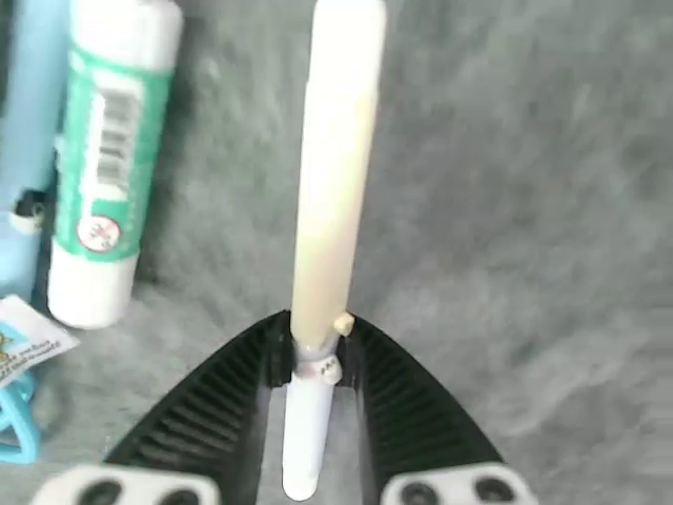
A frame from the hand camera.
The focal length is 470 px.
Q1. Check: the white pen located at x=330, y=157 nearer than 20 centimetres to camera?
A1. yes

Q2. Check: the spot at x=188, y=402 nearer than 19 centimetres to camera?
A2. yes

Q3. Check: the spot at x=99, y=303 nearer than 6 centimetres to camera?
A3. no

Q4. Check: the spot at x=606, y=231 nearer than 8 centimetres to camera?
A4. no

